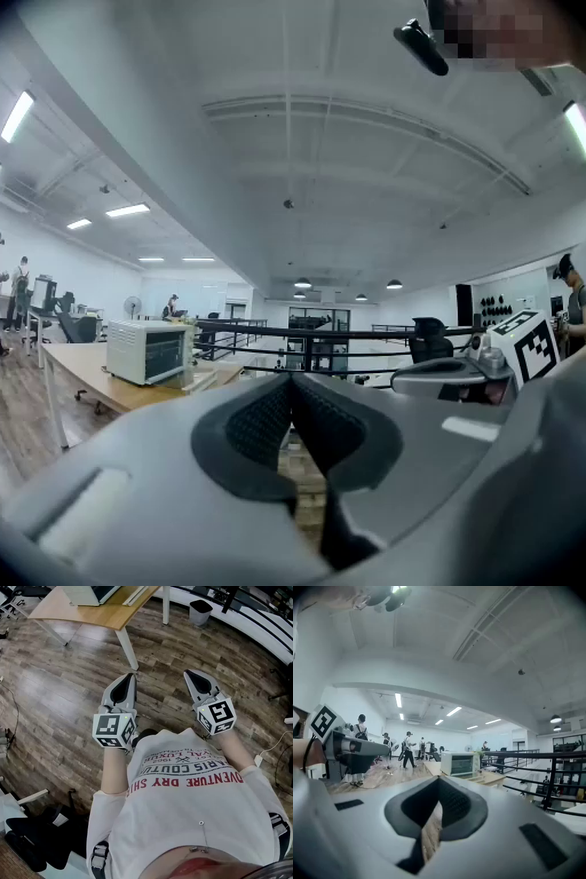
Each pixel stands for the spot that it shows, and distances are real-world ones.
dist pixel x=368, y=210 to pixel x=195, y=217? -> That's roughly 11 ft.
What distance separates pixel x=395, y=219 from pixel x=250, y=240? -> roughly 12 ft
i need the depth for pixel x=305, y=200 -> The depth is 11 ft.
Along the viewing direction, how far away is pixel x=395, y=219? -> I'd estimate 11 ft.
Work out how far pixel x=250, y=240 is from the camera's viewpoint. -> It's about 13 ft away.
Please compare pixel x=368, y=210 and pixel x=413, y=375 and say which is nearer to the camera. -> Pixel x=413, y=375.
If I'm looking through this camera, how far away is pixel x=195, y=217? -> 6 ft from the camera.
